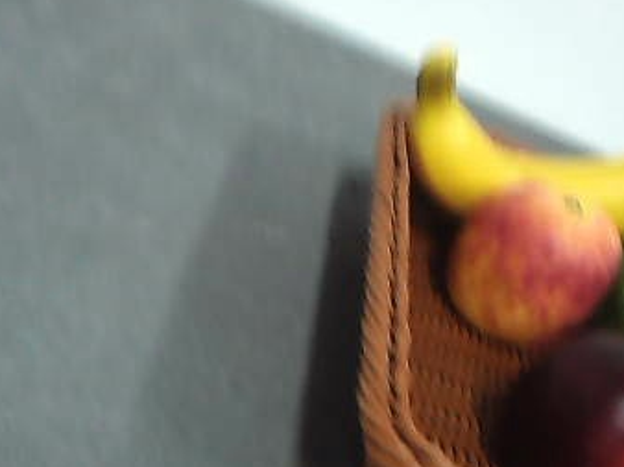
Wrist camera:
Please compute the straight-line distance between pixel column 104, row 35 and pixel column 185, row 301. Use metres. 0.22 metres.
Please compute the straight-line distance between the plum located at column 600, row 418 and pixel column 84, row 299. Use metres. 0.18 metres.
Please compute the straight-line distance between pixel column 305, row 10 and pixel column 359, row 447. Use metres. 0.47 metres.
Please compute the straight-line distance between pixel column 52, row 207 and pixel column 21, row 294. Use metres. 0.06 metres.
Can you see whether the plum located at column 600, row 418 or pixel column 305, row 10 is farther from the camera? Pixel column 305, row 10.
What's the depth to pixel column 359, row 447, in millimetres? 303 millimetres.
